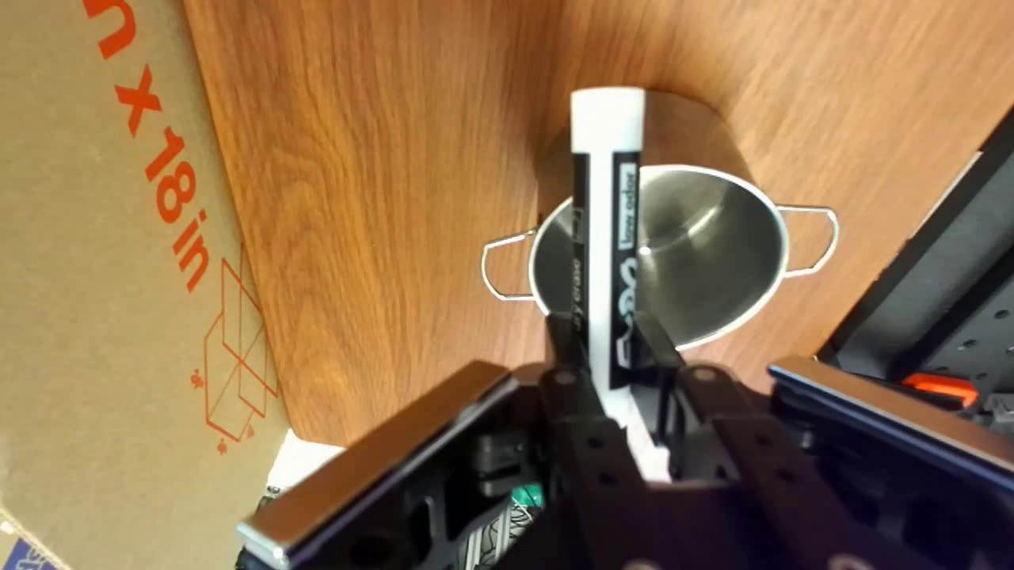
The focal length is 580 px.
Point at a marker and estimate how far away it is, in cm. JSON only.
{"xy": [607, 108], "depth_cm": 14.3}
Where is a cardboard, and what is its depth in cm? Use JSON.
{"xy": [142, 416], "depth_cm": 26.5}
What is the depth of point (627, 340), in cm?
15.9
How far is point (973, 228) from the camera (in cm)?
30.1
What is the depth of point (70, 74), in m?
0.196
